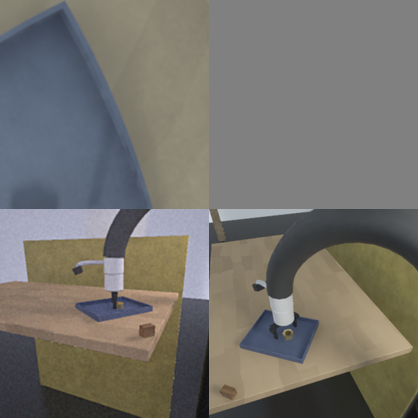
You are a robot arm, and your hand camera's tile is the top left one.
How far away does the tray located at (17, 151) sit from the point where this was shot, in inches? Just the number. 4.8
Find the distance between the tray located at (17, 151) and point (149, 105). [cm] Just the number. 9.0
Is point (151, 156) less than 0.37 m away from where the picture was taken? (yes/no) yes
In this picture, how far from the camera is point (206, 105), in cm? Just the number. 15.6
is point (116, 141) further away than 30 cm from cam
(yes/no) no
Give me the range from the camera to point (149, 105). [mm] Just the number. 142
